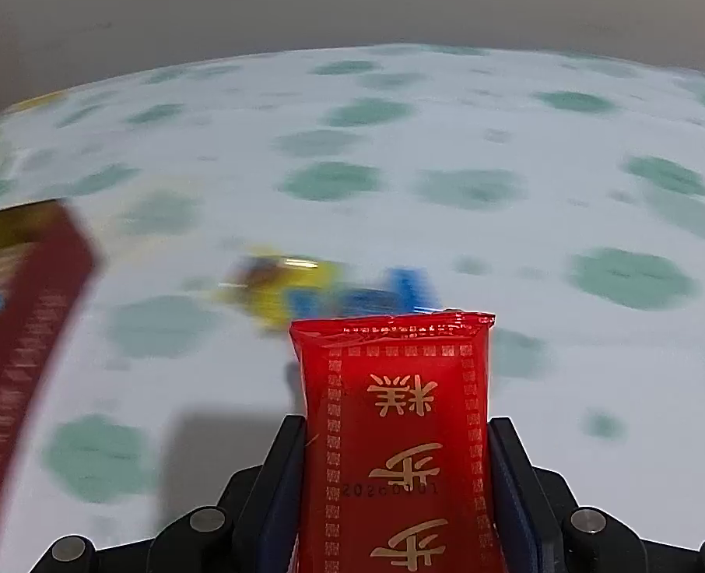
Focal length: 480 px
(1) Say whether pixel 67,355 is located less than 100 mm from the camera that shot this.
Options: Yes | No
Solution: No
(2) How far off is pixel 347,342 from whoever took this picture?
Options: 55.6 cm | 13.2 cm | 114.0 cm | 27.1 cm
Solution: 13.2 cm
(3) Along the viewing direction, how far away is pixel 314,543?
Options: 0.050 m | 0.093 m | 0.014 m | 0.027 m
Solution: 0.093 m
